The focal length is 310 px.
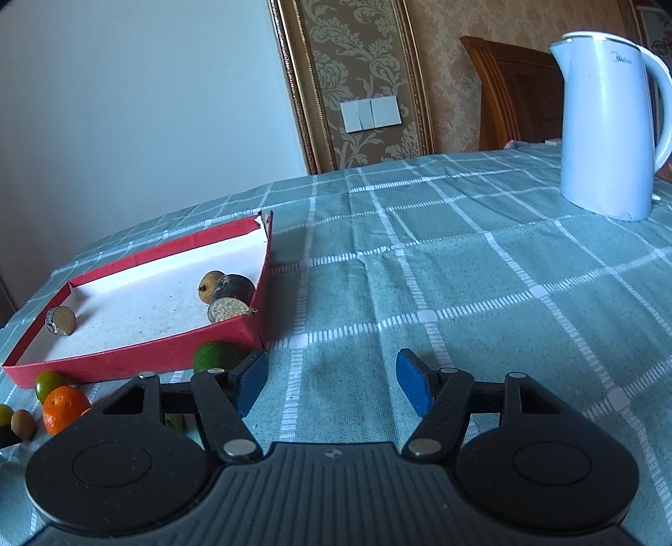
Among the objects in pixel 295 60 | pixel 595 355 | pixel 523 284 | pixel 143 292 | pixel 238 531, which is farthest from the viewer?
pixel 295 60

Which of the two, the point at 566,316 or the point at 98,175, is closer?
the point at 566,316

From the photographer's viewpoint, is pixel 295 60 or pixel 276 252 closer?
pixel 276 252

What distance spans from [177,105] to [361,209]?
2.276 ft

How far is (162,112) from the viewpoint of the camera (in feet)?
2.31

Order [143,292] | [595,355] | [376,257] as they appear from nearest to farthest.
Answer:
[595,355] → [376,257] → [143,292]

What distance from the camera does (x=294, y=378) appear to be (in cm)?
18.2

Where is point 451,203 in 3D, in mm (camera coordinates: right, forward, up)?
(149, 367, 96)

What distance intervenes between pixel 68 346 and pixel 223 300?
0.23 m

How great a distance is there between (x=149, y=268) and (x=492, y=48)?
3.995 ft

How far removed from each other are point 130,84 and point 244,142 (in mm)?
411

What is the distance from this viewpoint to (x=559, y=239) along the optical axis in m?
0.25

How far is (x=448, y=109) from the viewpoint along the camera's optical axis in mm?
911

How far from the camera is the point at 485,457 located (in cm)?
4.9

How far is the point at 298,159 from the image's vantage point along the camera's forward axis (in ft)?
2.91

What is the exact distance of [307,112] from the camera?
0.75 metres

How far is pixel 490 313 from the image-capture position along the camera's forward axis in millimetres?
193

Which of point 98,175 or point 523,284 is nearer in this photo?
point 523,284

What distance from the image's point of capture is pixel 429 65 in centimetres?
82.4

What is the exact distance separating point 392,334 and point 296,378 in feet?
0.22

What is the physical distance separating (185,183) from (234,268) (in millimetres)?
658

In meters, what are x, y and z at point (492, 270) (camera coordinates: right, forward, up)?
(0.130, 0.233, 0.007)

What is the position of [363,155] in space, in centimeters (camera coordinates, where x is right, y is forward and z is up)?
(8.8, 85.6, 35.9)
